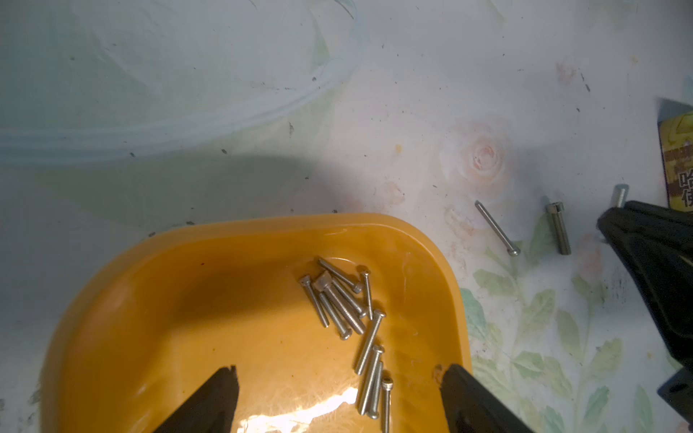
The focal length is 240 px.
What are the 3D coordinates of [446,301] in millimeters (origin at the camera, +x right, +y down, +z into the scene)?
(54, 33, 123)

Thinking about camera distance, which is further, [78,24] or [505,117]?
[505,117]

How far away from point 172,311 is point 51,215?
79mm

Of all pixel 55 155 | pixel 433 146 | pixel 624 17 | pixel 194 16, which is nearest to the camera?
pixel 55 155

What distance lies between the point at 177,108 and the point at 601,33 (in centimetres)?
44.6

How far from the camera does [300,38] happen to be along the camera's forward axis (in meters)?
0.176

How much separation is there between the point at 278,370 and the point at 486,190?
21.3 centimetres

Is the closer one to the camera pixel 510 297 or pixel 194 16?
pixel 194 16

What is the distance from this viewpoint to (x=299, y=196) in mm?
167

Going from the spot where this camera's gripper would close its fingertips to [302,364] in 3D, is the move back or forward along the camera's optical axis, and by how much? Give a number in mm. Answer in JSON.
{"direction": "forward", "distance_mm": 62}

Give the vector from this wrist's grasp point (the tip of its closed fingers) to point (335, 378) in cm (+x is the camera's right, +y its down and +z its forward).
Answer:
(-0.2, 4.1, 6.7)

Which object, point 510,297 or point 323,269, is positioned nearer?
point 323,269

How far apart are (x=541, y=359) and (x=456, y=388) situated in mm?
206

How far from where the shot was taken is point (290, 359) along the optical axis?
0.155 metres

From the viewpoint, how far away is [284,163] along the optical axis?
0.544 feet

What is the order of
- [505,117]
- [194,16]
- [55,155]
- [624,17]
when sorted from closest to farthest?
1. [55,155]
2. [194,16]
3. [505,117]
4. [624,17]

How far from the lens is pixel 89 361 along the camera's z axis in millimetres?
89

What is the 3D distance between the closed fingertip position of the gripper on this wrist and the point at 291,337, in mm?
70

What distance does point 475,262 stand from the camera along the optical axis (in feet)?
0.670

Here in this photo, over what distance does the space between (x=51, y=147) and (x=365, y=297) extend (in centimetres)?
19.9

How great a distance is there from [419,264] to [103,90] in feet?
0.665

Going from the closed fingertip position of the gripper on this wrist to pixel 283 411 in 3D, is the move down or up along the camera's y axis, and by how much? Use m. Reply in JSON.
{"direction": "down", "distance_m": 0.054}

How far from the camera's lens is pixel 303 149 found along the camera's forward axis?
6.70 inches

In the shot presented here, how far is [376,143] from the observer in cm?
18.7

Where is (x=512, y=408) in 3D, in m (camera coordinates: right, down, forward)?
(0.146, 0.139, 0.204)

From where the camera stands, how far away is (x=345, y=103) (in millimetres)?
182

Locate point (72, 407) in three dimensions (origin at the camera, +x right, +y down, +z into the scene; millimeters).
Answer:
(-93, 57, 84)
